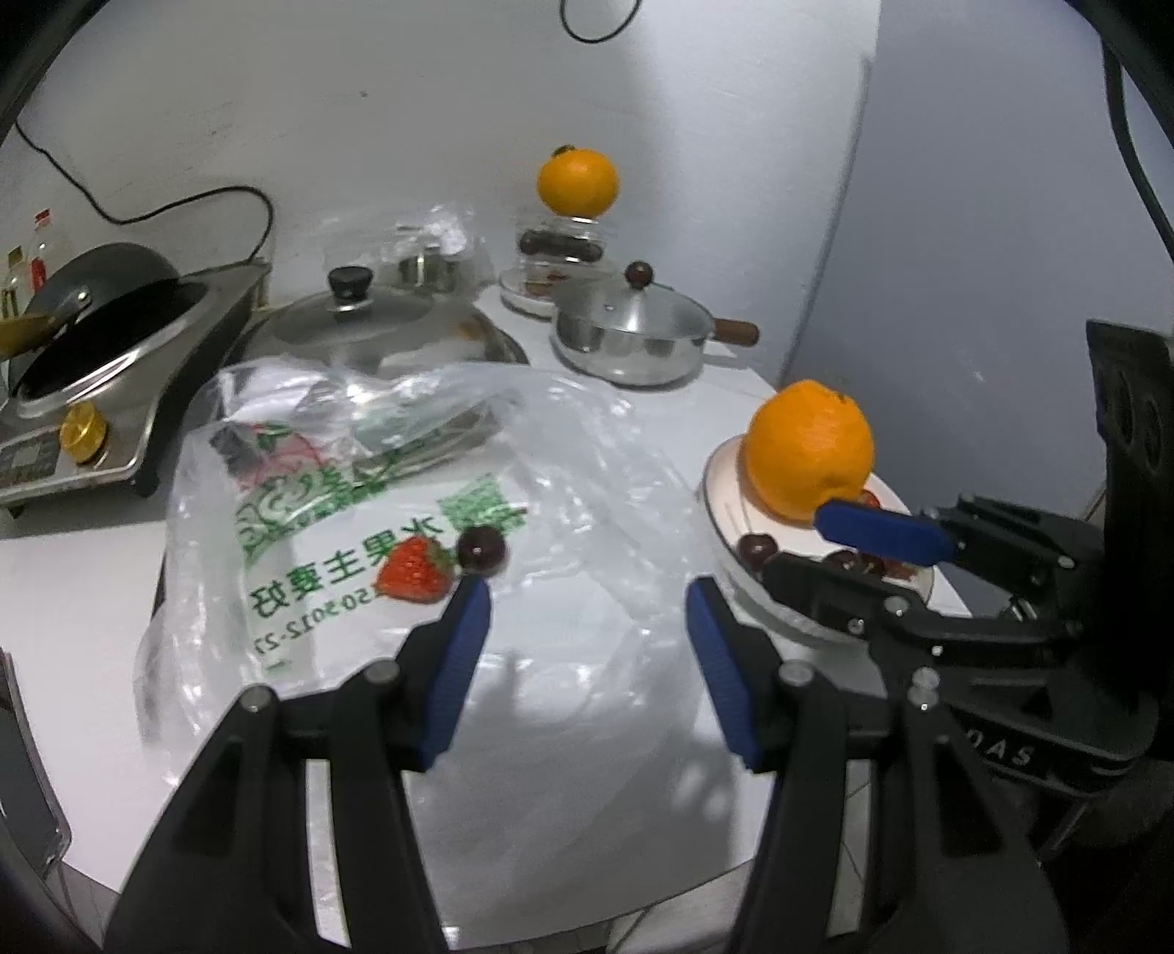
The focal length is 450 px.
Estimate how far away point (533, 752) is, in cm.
16.9
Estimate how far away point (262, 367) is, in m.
0.221
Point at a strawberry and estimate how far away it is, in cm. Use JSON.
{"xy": [412, 570], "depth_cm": 20.4}
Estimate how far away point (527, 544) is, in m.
0.261
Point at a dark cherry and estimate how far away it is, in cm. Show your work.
Pixel: (482, 550)
Endpoints: (456, 551), (507, 551)
Span in the image = 507 - 456 = 51 px
Physical span: about 2.7 cm
Distance from the camera = focal length * physical span / span in the image = 450 * 2.7 / 51 = 23.8 cm
